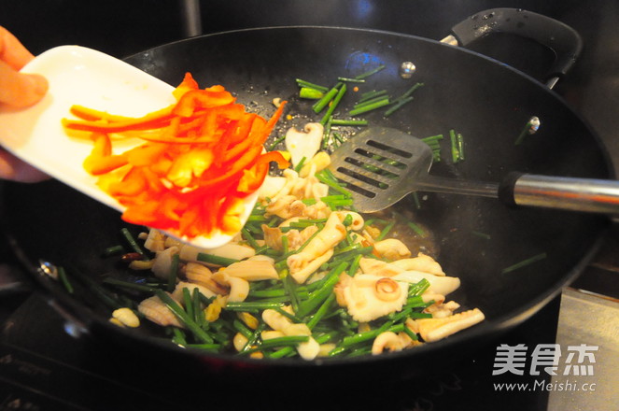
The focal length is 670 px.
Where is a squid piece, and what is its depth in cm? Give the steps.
Pixel: (444, 324)
Endpoints: (413, 331), (485, 317)
Apparent span = √((485 − 413)² + (331 − 317)²) = 73 px
Physical span ≈ 3.7 cm
Distance = focal length × physical span ÷ apparent span = 670 × 3.7 ÷ 73 = 34.0 cm
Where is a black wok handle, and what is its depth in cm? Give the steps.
Pixel: (524, 29)
Endpoints: (455, 25), (582, 48)
Apparent span = √((582 − 455)² + (48 − 25)²) = 129 px
Physical span ≈ 8.1 cm
Distance = focal length × physical span ÷ apparent span = 670 × 8.1 ÷ 129 = 42.1 cm
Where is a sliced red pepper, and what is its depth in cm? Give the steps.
Pixel: (183, 161)
Endpoints: (86, 161), (286, 161)
Apparent span = 286 − 86 = 200 px
Physical span ≈ 9.3 cm
Distance = focal length × physical span ÷ apparent span = 670 × 9.3 ÷ 200 = 31.2 cm
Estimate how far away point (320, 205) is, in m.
0.405
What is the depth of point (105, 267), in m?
0.379
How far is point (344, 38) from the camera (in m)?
0.459
